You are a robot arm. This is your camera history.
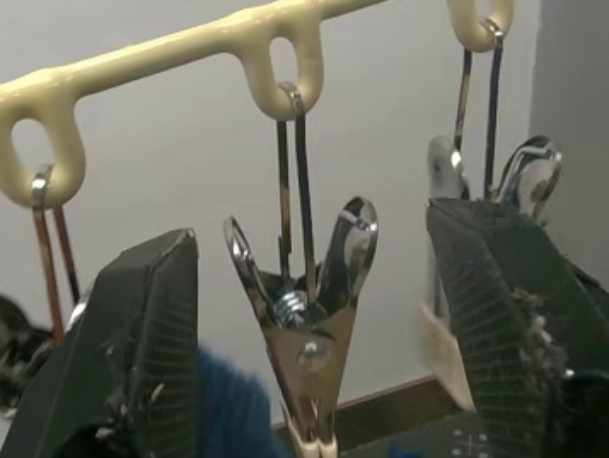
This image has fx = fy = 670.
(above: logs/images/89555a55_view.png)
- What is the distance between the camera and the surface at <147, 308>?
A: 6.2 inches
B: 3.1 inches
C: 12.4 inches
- B
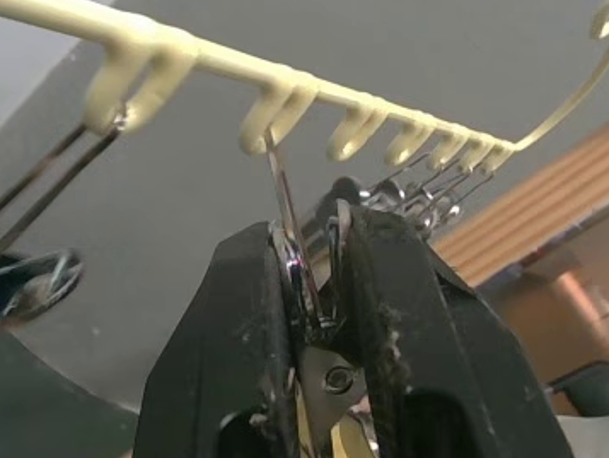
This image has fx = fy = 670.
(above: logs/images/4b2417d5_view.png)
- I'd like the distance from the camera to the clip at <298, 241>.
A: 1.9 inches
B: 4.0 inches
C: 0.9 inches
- B
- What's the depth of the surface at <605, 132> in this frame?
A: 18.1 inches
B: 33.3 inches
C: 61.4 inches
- A
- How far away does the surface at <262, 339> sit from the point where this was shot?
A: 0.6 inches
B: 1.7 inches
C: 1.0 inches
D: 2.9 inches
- D
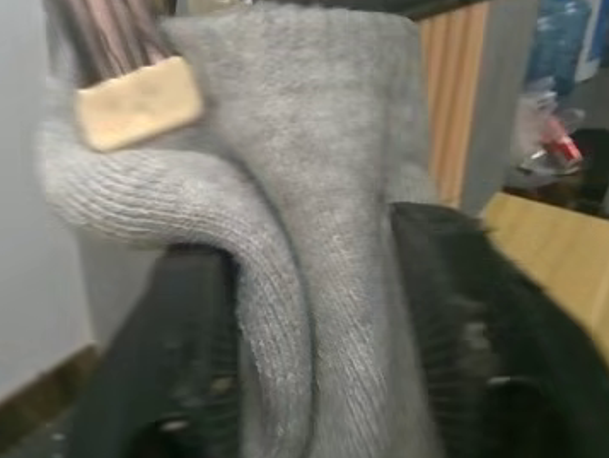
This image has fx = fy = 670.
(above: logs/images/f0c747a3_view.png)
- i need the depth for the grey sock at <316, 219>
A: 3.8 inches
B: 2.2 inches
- A
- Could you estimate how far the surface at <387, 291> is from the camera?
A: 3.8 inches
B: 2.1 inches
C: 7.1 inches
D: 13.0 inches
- A
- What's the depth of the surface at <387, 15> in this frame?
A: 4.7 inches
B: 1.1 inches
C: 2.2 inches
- A
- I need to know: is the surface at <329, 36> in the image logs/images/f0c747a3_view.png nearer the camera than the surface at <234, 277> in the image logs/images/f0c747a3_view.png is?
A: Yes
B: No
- B
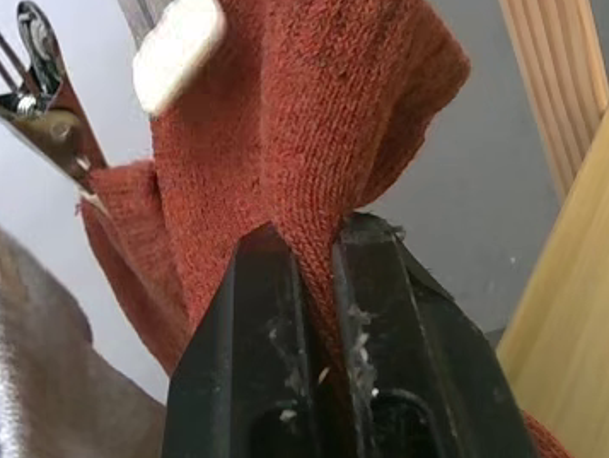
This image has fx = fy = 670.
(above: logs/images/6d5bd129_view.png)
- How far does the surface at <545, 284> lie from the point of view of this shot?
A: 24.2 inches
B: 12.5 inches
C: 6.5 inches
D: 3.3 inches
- B
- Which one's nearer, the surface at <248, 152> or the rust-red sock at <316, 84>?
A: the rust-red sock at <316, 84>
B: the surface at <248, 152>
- A
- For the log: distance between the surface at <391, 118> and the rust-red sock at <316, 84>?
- 0.7 inches
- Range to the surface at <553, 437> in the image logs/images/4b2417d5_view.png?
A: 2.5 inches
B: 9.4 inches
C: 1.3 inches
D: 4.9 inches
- A
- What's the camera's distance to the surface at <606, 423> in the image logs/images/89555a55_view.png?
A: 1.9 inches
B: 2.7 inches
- B
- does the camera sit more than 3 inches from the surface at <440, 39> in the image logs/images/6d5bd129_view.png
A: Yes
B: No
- A
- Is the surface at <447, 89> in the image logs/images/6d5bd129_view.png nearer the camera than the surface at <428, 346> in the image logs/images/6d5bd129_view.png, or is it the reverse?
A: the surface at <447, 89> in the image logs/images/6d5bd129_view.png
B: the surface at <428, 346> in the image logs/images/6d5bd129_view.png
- B
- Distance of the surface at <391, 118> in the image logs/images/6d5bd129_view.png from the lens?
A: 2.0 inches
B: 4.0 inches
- B
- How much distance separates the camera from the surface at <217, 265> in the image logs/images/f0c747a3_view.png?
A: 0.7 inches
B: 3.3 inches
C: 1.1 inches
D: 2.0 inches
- B
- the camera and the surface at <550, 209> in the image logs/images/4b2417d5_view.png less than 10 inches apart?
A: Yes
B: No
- B
